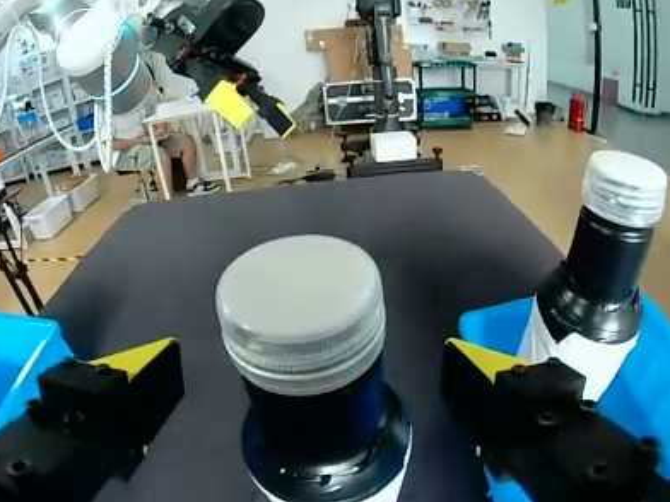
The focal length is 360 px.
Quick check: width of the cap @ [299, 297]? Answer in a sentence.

The physical width of the cap @ [299, 297] comes out to 1.4 inches.

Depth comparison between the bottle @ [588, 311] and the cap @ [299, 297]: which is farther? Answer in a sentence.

Of the pair the bottle @ [588, 311] and the cap @ [299, 297], the one farther out is the bottle.

